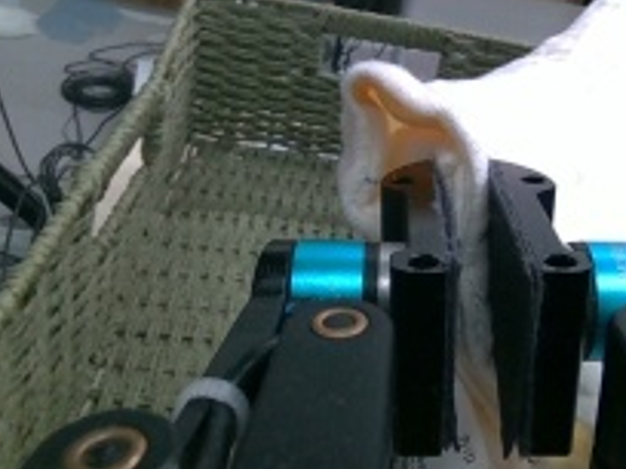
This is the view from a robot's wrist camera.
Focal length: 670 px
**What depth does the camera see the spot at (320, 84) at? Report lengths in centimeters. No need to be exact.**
46 cm

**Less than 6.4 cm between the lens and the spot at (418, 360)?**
No

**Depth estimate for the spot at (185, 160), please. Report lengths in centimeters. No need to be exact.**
47 cm

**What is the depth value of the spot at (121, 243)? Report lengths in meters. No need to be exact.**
0.32 m

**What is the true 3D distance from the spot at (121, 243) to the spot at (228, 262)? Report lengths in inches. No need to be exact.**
3 in

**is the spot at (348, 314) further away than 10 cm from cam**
No

